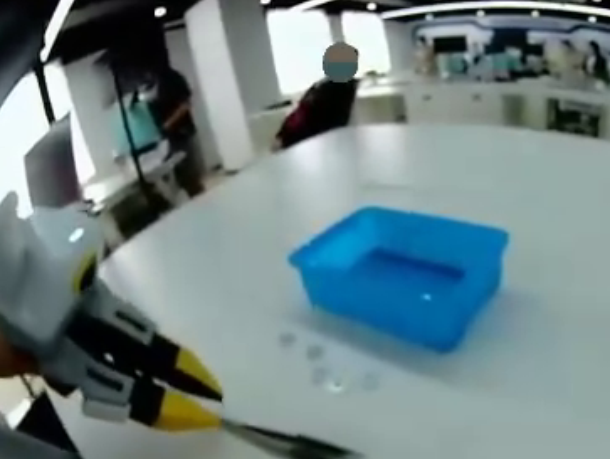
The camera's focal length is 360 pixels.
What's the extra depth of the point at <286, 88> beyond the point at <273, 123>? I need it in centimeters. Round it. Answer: 70 cm
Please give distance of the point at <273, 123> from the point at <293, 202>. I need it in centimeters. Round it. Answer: 330 cm
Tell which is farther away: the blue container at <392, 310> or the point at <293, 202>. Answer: the point at <293, 202>
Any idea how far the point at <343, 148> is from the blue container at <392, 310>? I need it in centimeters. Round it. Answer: 74 cm
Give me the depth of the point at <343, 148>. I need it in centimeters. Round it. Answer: 95 cm
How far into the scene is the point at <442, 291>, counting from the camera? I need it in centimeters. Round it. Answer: 31 cm
